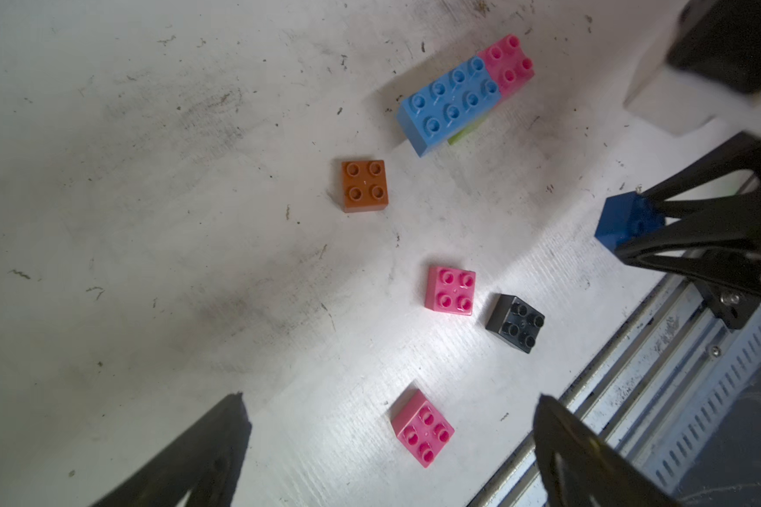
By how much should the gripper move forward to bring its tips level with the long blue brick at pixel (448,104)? 137 millimetres forward.
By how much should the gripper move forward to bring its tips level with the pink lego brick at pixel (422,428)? 66 millimetres forward.
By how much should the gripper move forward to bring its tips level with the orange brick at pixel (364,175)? 145 millimetres forward.
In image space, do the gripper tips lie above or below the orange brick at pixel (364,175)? Below.
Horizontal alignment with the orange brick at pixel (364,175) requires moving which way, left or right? left
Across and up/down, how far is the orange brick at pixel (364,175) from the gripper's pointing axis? 18 millimetres left / 37 millimetres up.
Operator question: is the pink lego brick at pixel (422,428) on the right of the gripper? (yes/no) yes
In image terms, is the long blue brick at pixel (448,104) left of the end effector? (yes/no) no
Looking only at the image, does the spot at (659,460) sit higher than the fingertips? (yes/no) No.
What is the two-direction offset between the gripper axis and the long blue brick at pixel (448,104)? 37 millimetres right / 80 millimetres up.
